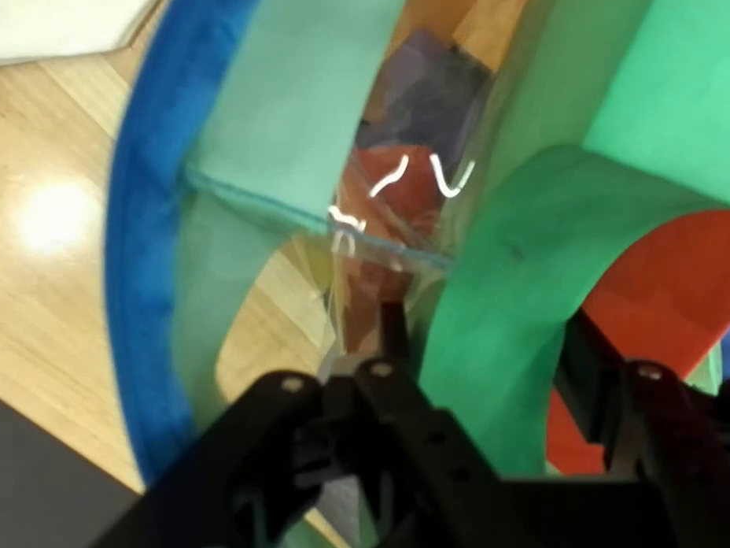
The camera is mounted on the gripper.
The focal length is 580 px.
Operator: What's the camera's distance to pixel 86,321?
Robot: approx. 14.2 in
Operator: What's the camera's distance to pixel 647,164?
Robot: approx. 3.8 in
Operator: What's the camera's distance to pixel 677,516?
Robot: approx. 2.9 in
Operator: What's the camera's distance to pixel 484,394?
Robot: approx. 5.9 in
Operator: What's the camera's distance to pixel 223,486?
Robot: approx. 3.5 in
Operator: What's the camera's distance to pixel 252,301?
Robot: approx. 14.7 in
